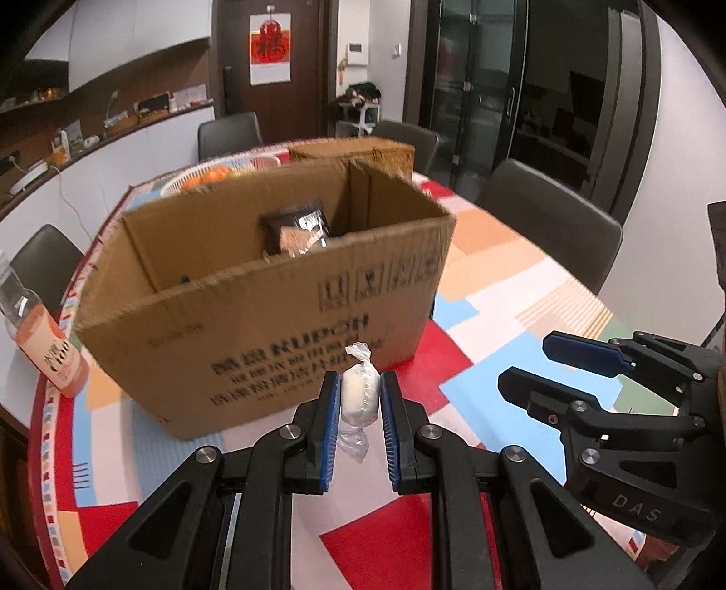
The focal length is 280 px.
From the viewpoint of this photo, the white wrapped candy located at (360, 394) is 11.4 centimetres away.
Comparing the dark snack packet located at (297, 229) with point (167, 158), the nearer to the camera is the dark snack packet located at (297, 229).
Along the camera's viewing axis, point (492, 165) is 132.6 centimetres out.
The distance between the lens and the open cardboard box located at (272, 327) is 14.5 centimetres.
